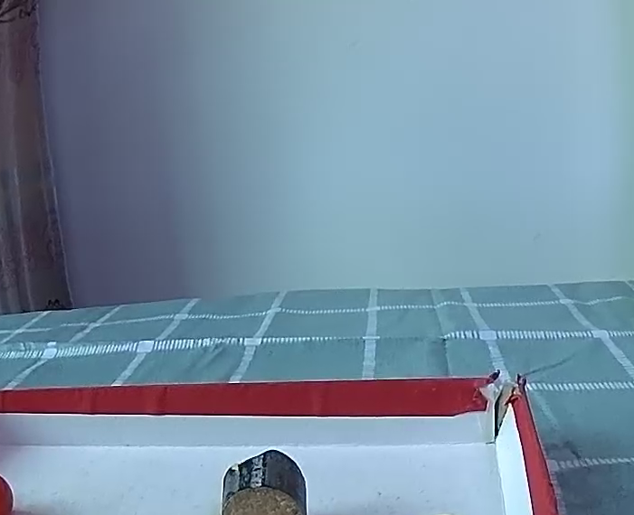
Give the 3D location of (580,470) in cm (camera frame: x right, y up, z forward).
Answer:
(12.5, -9.8, 29.2)

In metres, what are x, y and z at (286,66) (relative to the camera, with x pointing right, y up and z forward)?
(-0.057, 0.342, 1.176)

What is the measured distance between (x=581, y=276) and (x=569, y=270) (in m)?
0.02

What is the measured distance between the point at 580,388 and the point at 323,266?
846 millimetres

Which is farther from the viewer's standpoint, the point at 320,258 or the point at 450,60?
the point at 320,258

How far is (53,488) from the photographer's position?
0.31 metres

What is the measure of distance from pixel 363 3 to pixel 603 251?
0.58 m

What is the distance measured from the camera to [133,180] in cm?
132.4

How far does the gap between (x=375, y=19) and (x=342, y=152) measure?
241 mm

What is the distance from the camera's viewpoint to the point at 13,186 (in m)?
1.33

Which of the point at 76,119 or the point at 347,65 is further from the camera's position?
the point at 76,119

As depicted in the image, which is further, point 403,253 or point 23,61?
point 23,61

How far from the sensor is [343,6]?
112.2 centimetres

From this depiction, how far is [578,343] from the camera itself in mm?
475

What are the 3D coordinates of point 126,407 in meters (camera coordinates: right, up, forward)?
(-0.105, -0.079, 0.354)

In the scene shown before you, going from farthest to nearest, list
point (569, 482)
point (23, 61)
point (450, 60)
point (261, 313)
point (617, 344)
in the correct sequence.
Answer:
point (23, 61), point (450, 60), point (261, 313), point (617, 344), point (569, 482)

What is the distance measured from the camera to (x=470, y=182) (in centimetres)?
110.1

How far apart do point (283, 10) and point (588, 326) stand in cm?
86.1

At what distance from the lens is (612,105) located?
0.99m

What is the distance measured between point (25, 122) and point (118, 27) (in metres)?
0.28

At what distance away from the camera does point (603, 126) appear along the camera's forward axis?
100.0 cm

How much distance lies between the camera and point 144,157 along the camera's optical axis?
51.39 inches

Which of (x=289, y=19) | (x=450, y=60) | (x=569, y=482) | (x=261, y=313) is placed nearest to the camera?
(x=569, y=482)
